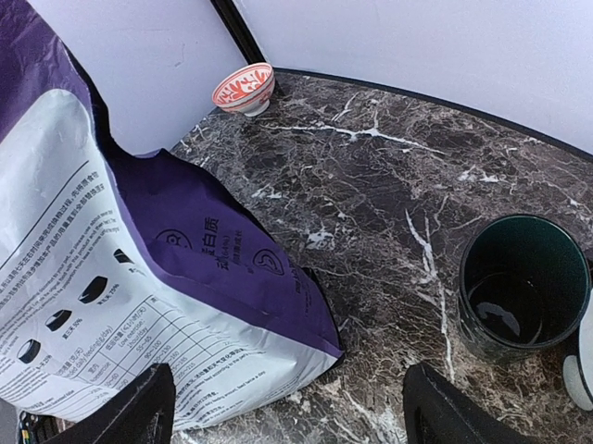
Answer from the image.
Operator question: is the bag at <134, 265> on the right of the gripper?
no
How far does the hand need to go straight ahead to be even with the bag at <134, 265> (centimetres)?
around 3.9 cm
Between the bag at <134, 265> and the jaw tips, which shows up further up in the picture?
the bag at <134, 265>
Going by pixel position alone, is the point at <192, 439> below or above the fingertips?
below
